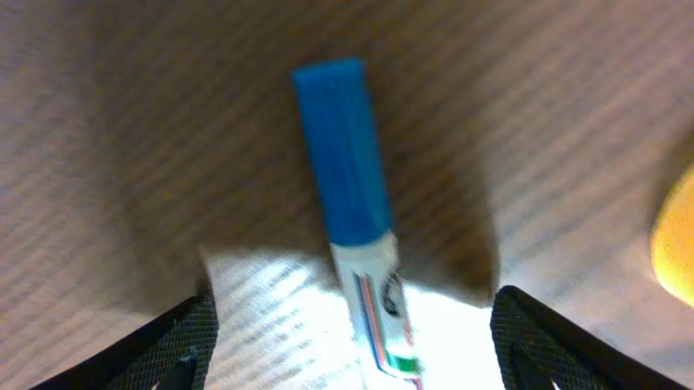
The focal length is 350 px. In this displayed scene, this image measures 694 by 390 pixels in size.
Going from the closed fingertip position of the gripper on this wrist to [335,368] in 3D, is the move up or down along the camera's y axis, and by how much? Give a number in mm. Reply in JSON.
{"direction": "down", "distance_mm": 18}

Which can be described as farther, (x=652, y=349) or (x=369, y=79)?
(x=652, y=349)

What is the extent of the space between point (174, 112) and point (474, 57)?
0.07m

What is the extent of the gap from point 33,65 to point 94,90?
1.3 centimetres

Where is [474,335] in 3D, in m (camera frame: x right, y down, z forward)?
(0.039, 0.042, 0.104)

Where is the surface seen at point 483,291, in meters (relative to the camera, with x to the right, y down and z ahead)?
(0.039, 0.028, 0.099)

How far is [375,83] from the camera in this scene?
81 mm

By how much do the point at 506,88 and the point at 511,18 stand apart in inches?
0.59

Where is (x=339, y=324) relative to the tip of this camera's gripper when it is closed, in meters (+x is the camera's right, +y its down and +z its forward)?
(-0.001, 0.003, 0.006)

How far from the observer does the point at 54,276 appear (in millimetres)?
93

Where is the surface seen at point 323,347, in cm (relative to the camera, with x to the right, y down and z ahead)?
(-0.6, 4.5, 10.3)

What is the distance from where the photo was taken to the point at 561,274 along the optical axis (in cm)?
9.9

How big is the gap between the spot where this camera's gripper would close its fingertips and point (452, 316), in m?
0.03

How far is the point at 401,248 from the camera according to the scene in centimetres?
9.4

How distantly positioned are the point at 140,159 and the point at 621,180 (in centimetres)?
12.2

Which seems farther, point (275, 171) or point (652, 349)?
point (652, 349)

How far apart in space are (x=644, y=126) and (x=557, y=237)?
3.4 cm

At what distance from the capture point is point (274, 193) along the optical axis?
88 mm

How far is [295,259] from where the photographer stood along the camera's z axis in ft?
0.31

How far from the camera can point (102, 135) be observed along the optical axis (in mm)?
82

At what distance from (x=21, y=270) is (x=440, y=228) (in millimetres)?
112

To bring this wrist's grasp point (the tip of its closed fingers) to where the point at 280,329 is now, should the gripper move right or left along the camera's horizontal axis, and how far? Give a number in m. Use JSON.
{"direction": "left", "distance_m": 0.018}

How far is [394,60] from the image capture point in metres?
0.08

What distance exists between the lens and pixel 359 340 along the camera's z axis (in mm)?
87

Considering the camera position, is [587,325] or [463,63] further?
[587,325]
